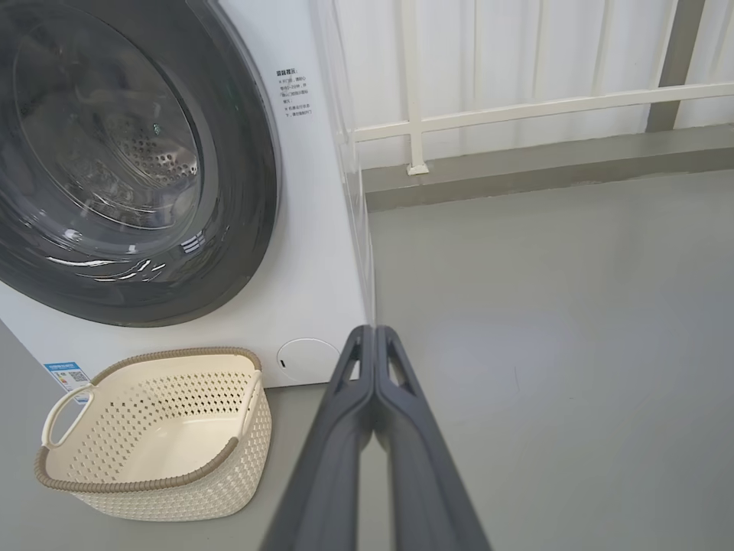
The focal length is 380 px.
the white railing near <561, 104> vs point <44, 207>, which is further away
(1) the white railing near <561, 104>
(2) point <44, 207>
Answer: 1
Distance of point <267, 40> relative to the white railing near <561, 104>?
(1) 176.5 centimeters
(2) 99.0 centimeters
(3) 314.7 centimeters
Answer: 2
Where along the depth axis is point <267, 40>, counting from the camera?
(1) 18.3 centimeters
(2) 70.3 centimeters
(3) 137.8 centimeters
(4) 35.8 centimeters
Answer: 4
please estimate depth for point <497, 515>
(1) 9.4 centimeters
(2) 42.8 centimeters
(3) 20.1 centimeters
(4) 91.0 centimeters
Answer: 2
